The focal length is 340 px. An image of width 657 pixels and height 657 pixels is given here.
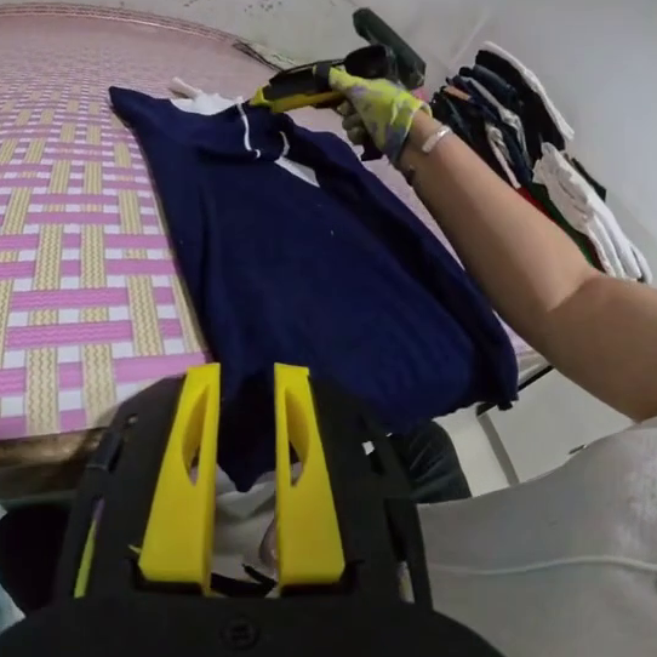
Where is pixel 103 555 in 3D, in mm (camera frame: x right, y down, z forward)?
(-44, 45, 48)

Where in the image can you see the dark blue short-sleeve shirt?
(315, 260)

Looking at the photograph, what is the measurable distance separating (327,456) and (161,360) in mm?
115

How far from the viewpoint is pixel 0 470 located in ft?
0.303

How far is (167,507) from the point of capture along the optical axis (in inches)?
2.45

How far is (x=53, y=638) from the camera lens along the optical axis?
0.092 feet

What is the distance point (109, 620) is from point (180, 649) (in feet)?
0.044

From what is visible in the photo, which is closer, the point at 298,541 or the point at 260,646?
the point at 260,646

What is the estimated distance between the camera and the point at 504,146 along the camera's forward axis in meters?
1.035

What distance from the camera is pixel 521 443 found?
67.20 inches

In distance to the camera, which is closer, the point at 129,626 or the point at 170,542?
the point at 129,626

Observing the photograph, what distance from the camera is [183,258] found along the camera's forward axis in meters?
0.207

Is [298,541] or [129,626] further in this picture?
[298,541]

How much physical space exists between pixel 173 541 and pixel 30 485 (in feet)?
0.421

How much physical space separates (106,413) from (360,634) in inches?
5.42

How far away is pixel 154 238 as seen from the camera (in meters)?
0.214

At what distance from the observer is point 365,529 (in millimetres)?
68

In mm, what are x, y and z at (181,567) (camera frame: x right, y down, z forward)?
(-27, 47, 52)
